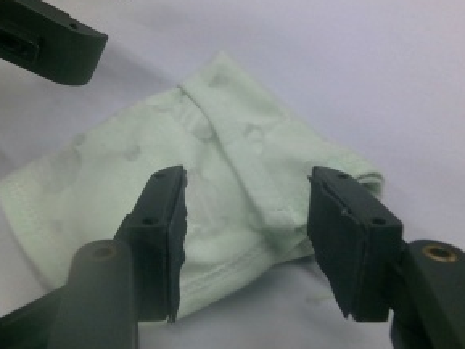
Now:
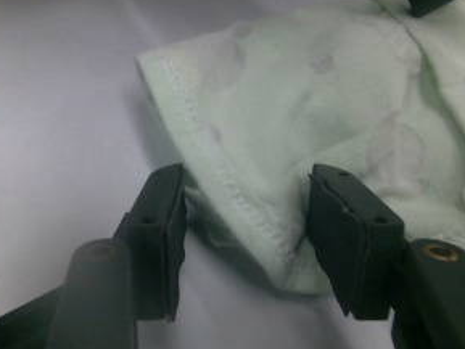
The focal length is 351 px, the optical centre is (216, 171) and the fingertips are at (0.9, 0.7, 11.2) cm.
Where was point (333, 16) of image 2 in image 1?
[143, 111]
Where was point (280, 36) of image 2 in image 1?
[106, 136]
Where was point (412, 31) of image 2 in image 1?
[202, 106]
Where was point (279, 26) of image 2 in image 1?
[104, 129]
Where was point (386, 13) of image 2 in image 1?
[186, 96]
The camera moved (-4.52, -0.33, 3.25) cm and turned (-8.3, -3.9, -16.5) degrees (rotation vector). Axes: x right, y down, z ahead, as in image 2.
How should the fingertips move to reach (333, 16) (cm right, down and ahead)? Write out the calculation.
In image 1: (143, 111)
Lens distortion: small
Corrected for the turn = (143, 111) rotated by (8.3, 3.9, 16.5) degrees = (193, 43)
Parallax in x = 193 - 333 = -140 px
Pixels from centre = 193 - 216 = -23 px
Depth = (focal length × move right - pixels from centre × move ahead) / parallax = (351 × (-4.52) - (-23) × 3.25) / (-140) = (-1586.52 - (-74.75)) / (-140) = -1511.77 / (-140) = 10.8 cm
Right of the camera = (x - centre x) × depth / focal length = (333 - 216) × 10.8 / 351 = 3.6 cm
Down from the camera = (y - centre y) × depth / focal length = (16 - 171) × 10.8 / 351 = -4.8 cm
Offset = (right, down, depth) - fingertips = (3.6, -4.8, 10.8) - (0.9, 0.7, 11.2) = (2.7, -5.5, -0.4) cm
Would closing now pinch that exact spot? no
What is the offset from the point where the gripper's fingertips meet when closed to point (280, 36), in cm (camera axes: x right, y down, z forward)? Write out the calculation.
In image 1: (106, 136)
Lens distortion: small
Corrected for the turn = (106, 136) rotated by (8.3, 3.9, 16.5) degrees = (150, 58)
Parallax in x = 150 - 280 = -130 px
Pixels from centre = 150 - 216 = -66 px
Depth = (focal length × move right - pixels from centre × move ahead) / parallax = (351 × (-4.52) - (-66) × 3.25) / (-130) = (-1586.52 - (-214.5)) / (-130) = -1372.02 / (-130) = 10.6 cm
Right of the camera = (x - centre x) × depth / focal length = (280 - 216) × 10.6 / 351 = 1.9 cm
Down from the camera = (y - centre y) × depth / focal length = (36 - 171) × 10.6 / 351 = -4.1 cm
Offset = (right, down, depth) - fingertips = (1.9, -4.1, 10.6) - (0.9, 0.7, 11.2) = (1.0, -4.8, -0.6) cm
Would closing now pinch that exact spot? no
